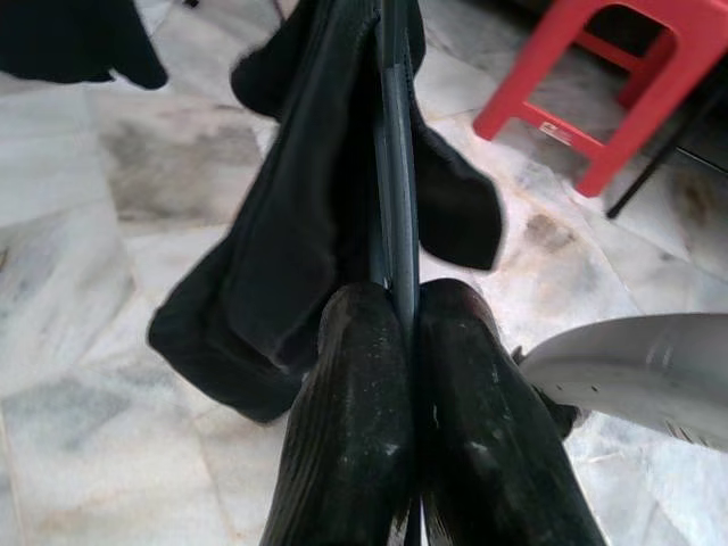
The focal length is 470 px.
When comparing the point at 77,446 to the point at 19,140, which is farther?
the point at 19,140

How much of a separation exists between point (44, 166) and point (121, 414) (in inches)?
20.32

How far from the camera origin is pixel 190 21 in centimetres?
108.4

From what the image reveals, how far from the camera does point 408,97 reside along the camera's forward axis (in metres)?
0.101

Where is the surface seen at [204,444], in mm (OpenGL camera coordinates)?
(-270, -286, -755)

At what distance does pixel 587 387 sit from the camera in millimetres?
402

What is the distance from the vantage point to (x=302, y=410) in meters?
0.064

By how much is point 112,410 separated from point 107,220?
0.357 metres

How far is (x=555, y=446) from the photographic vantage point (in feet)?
0.199

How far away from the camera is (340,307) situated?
0.261 ft

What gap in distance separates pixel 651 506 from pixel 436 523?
96.7 centimetres

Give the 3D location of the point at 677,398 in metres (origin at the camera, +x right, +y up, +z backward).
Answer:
(0.222, -0.091, -0.327)

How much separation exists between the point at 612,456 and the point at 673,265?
46.6cm

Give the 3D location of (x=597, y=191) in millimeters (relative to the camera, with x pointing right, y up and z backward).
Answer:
(529, 183, -1052)

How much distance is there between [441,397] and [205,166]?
38.53 inches

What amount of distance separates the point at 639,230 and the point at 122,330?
1.102 metres

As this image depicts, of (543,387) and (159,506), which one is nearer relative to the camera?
(543,387)

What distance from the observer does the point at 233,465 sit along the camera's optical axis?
0.753m

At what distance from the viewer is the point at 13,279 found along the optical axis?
809 millimetres

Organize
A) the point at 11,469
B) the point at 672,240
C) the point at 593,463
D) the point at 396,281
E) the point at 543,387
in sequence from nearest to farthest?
1. the point at 396,281
2. the point at 543,387
3. the point at 11,469
4. the point at 593,463
5. the point at 672,240

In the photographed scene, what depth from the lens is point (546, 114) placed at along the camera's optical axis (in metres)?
1.012

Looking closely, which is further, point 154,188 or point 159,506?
point 154,188

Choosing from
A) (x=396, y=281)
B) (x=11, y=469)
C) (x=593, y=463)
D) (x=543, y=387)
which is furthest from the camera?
(x=593, y=463)
